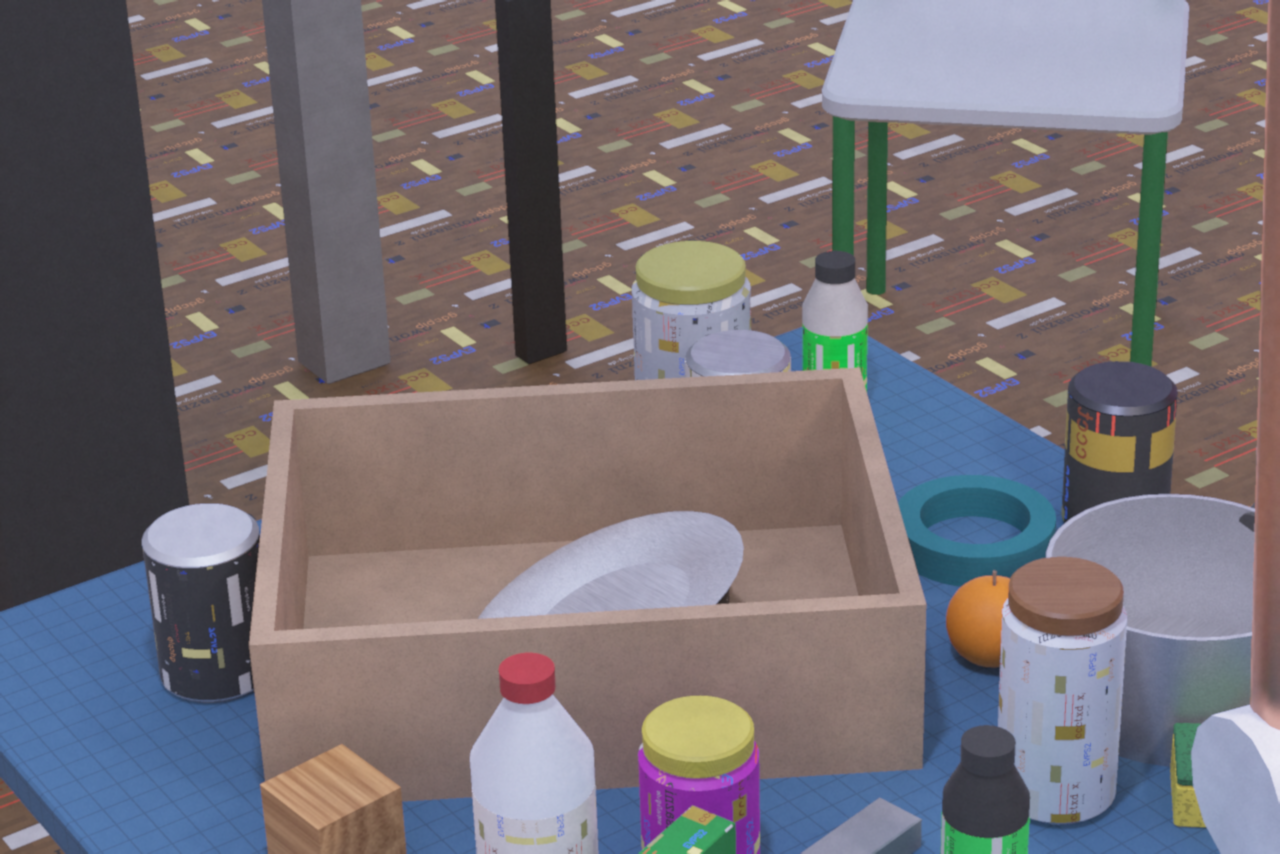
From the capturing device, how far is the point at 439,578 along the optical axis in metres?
1.929

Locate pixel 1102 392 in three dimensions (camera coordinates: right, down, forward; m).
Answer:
(0.314, -0.023, 1.910)

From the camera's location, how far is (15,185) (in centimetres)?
304.0

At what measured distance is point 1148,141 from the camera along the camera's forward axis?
134.08 inches

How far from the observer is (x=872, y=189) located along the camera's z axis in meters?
3.922

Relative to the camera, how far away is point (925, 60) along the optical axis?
3547mm

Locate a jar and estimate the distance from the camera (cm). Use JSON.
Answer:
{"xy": [1064, 684], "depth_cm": 161.9}

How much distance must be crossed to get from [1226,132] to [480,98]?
47.86 inches

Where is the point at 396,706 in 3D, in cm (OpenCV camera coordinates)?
(-14.5, 16.7, 168.0)

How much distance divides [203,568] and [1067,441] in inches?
23.58

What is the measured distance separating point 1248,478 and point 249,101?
193.1 centimetres

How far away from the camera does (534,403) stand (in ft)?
6.272

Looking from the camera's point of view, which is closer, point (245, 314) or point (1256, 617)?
point (1256, 617)

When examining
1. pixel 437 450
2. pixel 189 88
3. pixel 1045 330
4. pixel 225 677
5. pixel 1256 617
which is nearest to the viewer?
pixel 1256 617

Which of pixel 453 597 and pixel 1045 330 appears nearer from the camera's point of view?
pixel 453 597

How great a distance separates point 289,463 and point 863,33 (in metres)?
1.938

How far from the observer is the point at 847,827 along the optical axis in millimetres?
1643

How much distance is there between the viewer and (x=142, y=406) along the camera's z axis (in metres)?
3.246
